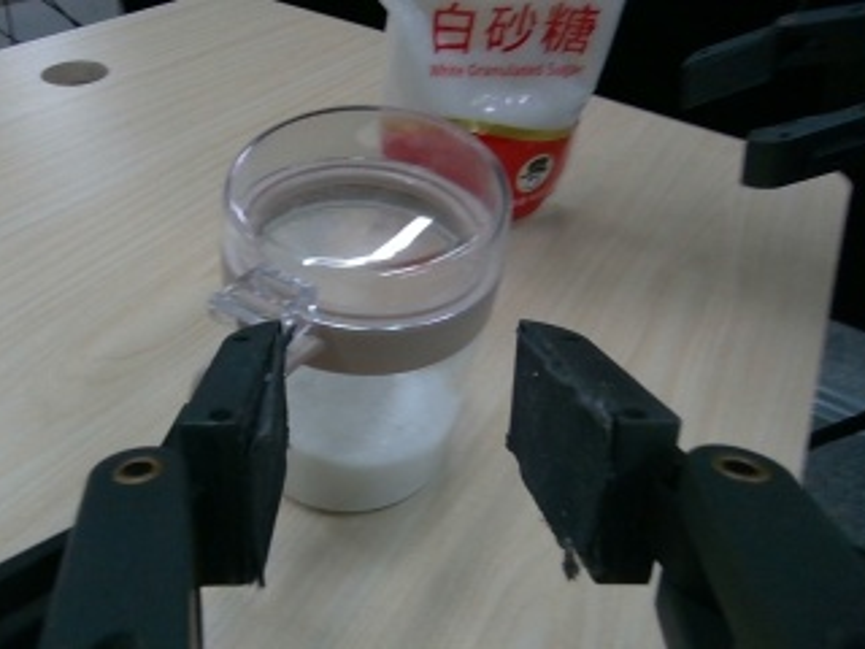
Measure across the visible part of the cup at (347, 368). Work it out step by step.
True size ≈ 13.4 cm
Edges: (330, 510), (379, 107)
Size in the image = √((379 - 330)² + (510 - 107)²) = 406 px
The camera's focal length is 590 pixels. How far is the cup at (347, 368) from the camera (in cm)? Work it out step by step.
Depth = focal length × true size / size in the image = 590 × 13.4 / 406 = 19.5 cm
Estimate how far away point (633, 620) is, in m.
0.19
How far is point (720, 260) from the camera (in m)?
0.32
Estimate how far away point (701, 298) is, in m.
0.30
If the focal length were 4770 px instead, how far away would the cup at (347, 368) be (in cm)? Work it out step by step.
Depth = focal length × true size / size in the image = 4770 × 13.4 / 406 = 157.4 cm
